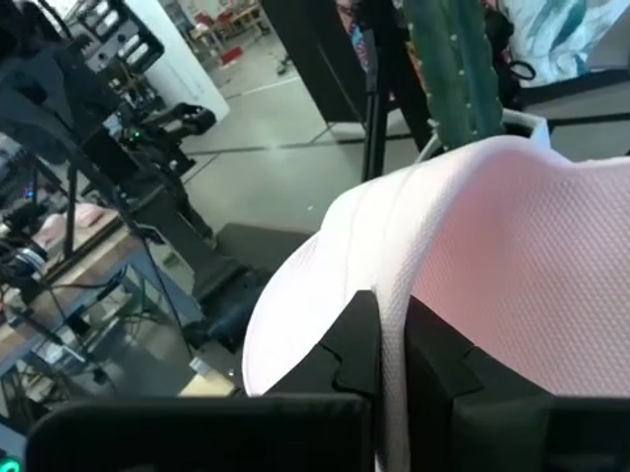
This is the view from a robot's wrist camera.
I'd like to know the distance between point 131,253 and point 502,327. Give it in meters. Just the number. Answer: 1.474
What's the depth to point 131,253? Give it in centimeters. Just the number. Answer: 145.8
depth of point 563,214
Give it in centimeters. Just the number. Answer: 14.1
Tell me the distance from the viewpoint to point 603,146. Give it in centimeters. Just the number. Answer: 177.9
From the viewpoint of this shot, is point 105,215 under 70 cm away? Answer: no
